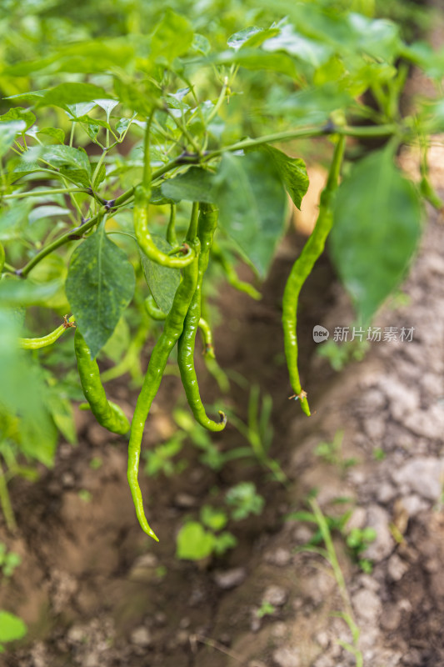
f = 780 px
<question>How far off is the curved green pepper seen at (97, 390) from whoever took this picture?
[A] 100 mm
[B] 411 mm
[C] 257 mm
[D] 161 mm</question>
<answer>B</answer>
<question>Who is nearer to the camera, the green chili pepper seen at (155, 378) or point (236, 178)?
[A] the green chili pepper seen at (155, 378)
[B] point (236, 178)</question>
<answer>B</answer>
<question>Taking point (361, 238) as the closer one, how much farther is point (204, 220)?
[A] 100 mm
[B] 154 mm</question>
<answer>A</answer>
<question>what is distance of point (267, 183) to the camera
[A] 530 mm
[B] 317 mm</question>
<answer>B</answer>
